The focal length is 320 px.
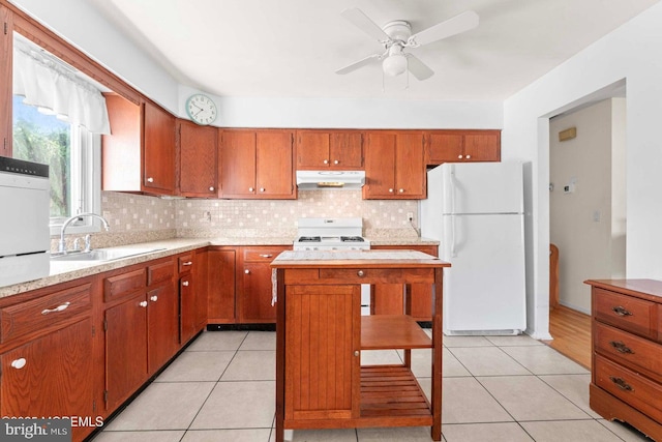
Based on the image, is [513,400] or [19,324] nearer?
[19,324]

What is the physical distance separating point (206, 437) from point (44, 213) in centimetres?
137

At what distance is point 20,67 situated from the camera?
1815 mm

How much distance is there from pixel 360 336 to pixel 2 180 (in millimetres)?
1622

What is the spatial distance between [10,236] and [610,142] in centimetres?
498

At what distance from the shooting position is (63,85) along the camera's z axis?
2.12 metres

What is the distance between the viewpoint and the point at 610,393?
5.93ft

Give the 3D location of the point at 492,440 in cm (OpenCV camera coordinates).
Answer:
(86, 117, 169)

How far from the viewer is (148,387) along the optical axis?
7.29 feet

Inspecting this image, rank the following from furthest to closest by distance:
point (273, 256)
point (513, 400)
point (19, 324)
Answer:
point (273, 256) > point (513, 400) > point (19, 324)

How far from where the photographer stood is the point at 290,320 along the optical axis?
1.61 metres

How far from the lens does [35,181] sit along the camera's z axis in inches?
51.3

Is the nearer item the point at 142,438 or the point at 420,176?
the point at 142,438

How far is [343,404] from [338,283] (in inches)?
24.4

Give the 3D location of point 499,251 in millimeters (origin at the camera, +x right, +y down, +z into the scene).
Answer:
(1636, 292, 3092)

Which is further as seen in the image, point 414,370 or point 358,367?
point 414,370

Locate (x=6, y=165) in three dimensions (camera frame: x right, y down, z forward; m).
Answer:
(-1.20, -0.21, 1.18)

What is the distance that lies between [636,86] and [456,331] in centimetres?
238

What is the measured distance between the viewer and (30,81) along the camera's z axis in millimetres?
1862

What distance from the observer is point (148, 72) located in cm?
272

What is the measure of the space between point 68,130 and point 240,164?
1521 mm

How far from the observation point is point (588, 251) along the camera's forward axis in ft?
12.4

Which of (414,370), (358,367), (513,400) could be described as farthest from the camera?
(414,370)
